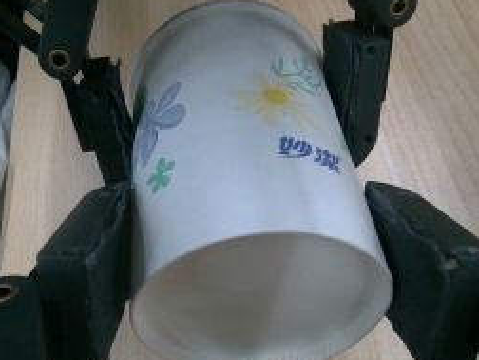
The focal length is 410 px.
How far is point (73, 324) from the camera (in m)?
0.066
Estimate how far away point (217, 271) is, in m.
0.070
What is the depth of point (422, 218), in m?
0.076
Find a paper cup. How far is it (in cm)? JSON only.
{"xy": [263, 279], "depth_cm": 7.2}
